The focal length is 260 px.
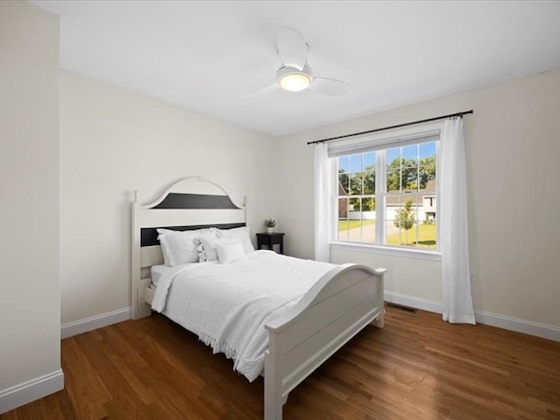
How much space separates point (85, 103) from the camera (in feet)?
8.57

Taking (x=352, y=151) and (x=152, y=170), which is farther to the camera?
(x=352, y=151)

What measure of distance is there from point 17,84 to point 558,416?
3.96m

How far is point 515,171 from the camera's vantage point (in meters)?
2.64

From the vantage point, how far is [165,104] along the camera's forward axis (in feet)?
10.7

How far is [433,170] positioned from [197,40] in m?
2.99

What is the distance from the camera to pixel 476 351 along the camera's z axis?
7.47ft

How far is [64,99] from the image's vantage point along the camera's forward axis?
249cm

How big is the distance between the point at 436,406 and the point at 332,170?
10.4ft

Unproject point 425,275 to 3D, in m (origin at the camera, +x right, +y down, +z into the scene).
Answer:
(1.82, 0.82, 3.21)

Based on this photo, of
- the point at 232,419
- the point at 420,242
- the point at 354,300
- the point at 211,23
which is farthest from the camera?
the point at 420,242

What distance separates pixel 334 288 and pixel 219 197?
2.37m

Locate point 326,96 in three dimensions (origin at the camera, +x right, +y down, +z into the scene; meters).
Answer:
(0.57, -1.38, 3.14)

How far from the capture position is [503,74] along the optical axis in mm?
2542

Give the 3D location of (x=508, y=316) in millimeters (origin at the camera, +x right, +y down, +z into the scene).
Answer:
(2393, 1113, 2683)

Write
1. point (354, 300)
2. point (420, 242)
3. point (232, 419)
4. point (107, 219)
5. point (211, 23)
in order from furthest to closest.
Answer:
point (420, 242) → point (107, 219) → point (354, 300) → point (211, 23) → point (232, 419)

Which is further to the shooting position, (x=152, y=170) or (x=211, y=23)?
(x=152, y=170)

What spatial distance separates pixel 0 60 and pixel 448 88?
3.82m

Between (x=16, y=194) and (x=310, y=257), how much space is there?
11.8ft

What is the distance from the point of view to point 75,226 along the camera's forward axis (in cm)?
256

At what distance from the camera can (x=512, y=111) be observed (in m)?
2.64

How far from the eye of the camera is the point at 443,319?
9.58 ft

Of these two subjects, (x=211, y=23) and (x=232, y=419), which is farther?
(x=211, y=23)
